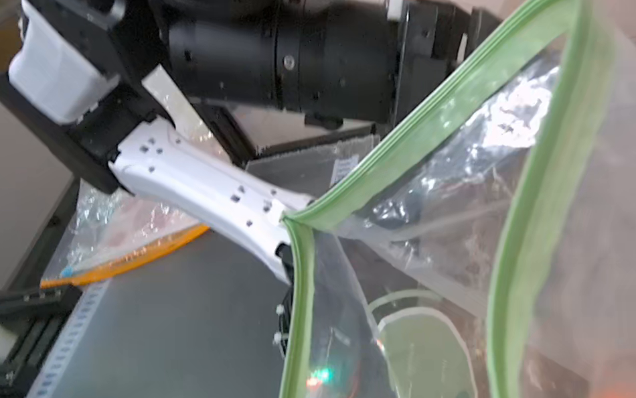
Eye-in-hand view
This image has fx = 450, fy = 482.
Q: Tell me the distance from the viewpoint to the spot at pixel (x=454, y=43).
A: About 19.6 centimeters
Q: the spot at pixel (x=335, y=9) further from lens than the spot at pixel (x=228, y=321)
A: No
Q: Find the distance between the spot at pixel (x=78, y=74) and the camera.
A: About 26.7 centimeters
